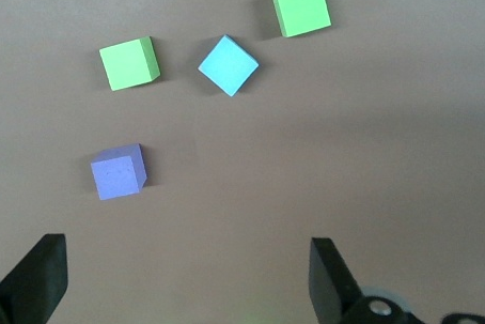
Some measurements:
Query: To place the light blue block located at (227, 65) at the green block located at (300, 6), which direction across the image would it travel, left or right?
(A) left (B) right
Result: B
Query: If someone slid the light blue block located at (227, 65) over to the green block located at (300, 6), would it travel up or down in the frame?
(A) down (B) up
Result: B
